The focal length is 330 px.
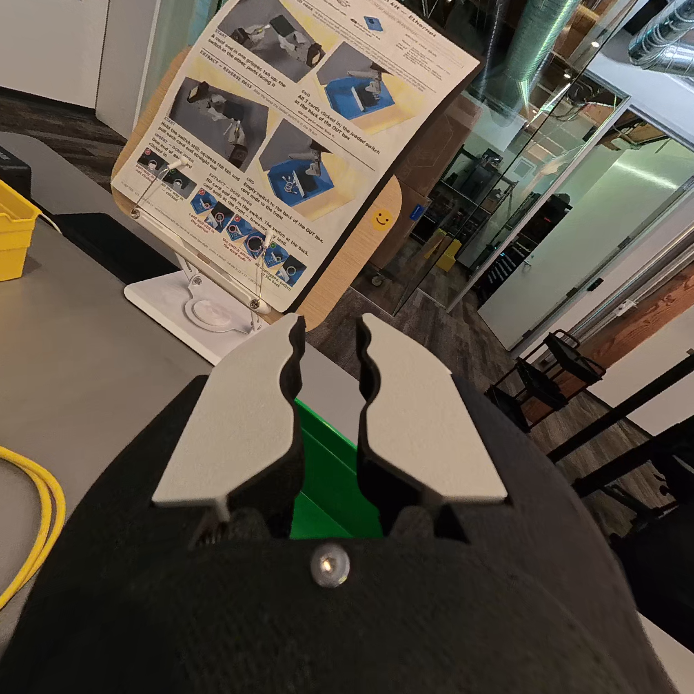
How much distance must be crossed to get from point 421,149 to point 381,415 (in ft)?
10.203

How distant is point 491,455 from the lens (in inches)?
2.90

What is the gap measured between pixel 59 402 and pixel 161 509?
1.243ft

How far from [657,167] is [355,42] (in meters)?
4.357

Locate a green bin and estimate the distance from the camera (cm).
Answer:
[324, 474], 39.1 cm

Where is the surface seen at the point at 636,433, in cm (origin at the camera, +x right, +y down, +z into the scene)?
(371.3, 110.1, 441.1)

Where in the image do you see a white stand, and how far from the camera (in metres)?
[180, 304], 0.526 metres

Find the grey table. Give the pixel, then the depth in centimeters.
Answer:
(49, 360), 35.5 centimeters

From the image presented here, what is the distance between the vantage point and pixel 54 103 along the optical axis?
2.498 m

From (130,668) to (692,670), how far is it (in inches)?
39.23

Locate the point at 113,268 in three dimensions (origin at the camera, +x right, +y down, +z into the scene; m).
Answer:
(-0.374, -0.127, 0.508)

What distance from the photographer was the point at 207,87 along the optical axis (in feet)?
1.262

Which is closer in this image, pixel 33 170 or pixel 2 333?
pixel 2 333

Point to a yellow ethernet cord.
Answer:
[45,509]

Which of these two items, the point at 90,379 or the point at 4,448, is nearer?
the point at 4,448

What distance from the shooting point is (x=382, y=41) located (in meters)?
0.393

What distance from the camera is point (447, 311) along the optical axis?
4.031 metres

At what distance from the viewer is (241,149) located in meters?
0.391

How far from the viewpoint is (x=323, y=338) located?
2.098 meters

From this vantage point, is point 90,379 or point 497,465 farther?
point 90,379

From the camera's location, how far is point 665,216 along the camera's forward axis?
10.199 feet

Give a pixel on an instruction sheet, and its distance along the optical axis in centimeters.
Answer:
[282, 127], 38.3 centimeters
